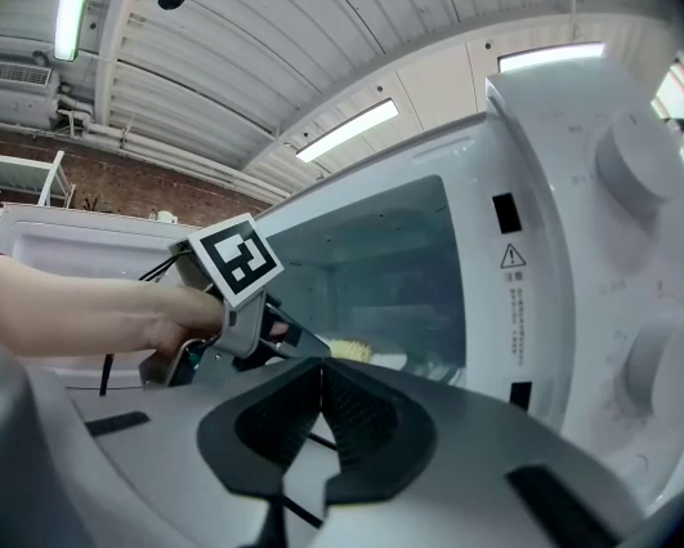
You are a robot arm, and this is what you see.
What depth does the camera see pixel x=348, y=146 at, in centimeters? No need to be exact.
Approximately 205 cm.
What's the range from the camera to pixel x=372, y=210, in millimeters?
Approximately 141 mm.
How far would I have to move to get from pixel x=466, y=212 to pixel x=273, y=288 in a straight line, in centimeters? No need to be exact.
Approximately 28 cm.
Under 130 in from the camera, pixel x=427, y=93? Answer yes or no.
Yes.
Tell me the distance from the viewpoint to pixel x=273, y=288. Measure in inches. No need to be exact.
Approximately 12 in.
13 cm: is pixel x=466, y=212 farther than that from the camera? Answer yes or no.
No.
